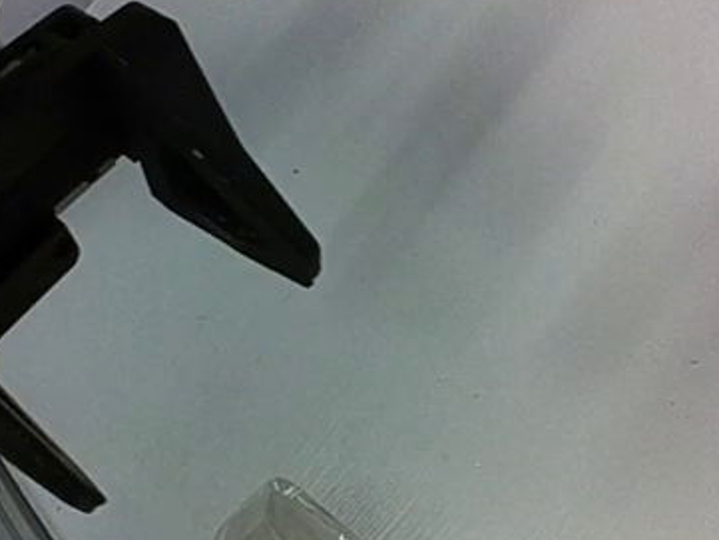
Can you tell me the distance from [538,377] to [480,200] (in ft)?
0.364

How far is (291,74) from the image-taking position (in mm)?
487

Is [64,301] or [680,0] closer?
[680,0]

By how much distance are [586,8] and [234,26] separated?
0.275 metres

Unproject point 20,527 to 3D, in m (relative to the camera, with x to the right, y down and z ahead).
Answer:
(-0.259, 0.198, 0.458)

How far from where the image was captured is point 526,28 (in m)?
0.426

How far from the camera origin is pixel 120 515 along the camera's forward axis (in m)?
0.438

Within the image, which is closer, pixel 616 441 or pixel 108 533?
pixel 616 441

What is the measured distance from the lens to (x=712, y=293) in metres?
0.339

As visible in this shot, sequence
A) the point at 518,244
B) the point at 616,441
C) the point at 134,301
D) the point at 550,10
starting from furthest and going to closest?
1. the point at 134,301
2. the point at 550,10
3. the point at 518,244
4. the point at 616,441

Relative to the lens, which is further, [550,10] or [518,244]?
[550,10]

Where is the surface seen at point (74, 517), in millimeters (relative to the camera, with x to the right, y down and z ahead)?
(-208, 182, 452)

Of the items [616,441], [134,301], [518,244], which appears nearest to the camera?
[616,441]

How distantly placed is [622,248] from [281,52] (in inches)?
11.26

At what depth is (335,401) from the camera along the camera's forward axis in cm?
40.3

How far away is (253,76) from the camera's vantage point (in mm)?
501

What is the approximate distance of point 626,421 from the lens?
1.111 ft

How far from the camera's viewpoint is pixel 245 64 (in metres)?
0.509

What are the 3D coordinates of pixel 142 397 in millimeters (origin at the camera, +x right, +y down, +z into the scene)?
(-151, 89, 457)

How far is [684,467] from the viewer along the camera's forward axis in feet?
1.050

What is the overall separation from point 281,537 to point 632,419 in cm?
27.6

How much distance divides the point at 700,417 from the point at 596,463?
6.0cm
